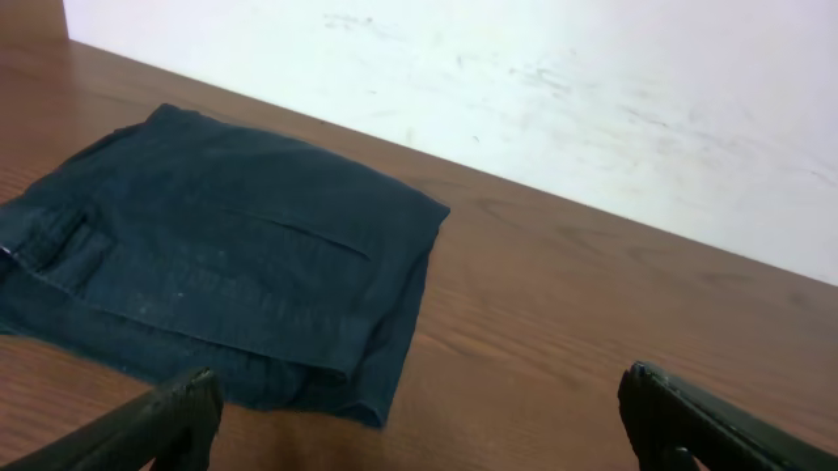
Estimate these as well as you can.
Seen from the wrist camera, the black garment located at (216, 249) is offset from the fingertips by 5.1 inches left.
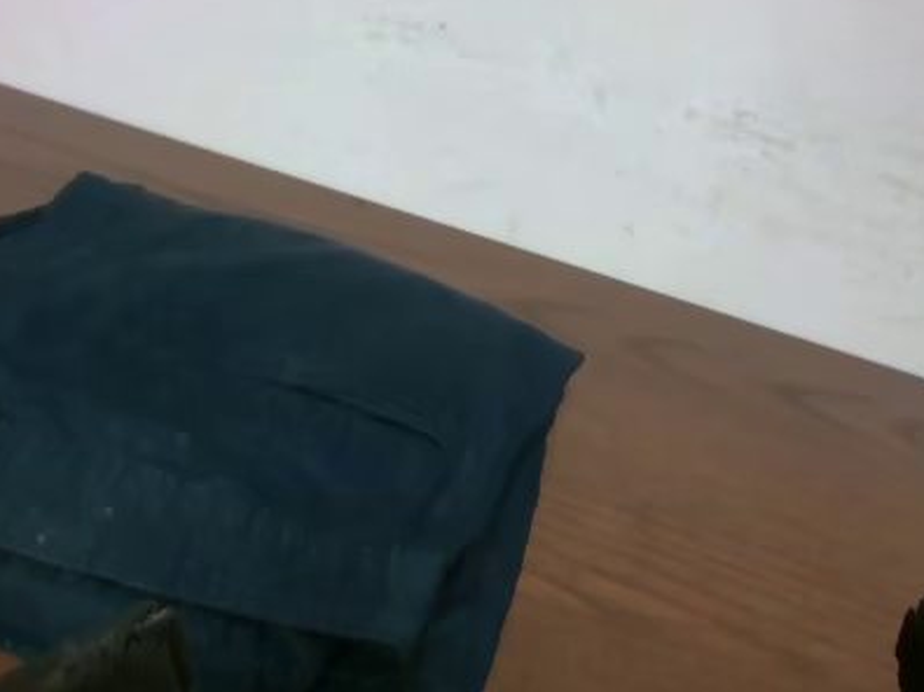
Seen from the wrist camera, the garment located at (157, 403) is offset from the fingertips by 5.7 inches left.
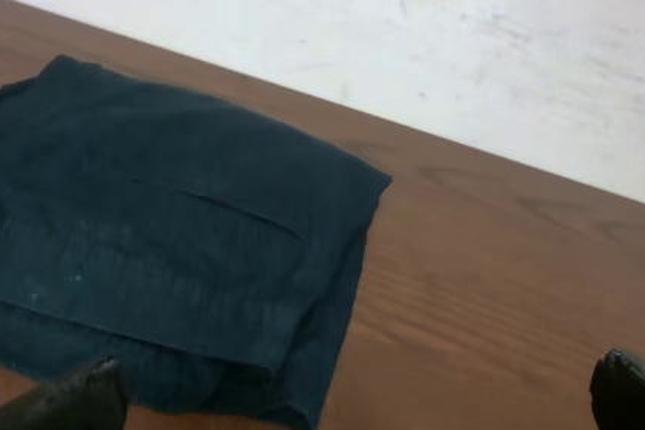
Seen from the wrist camera, the black garment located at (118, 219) is offset from the fingertips by 5.3 inches left.
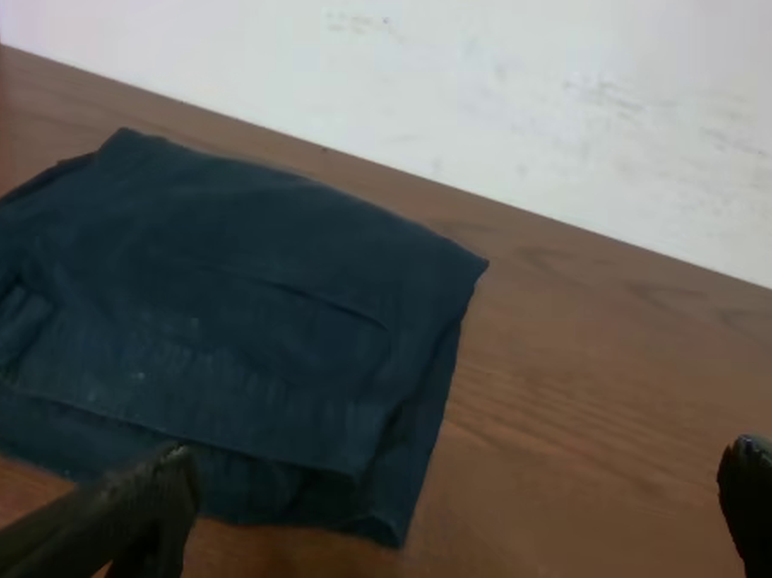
Seen from the wrist camera, the garment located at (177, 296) is offset from the fingertips by 5.6 inches left.
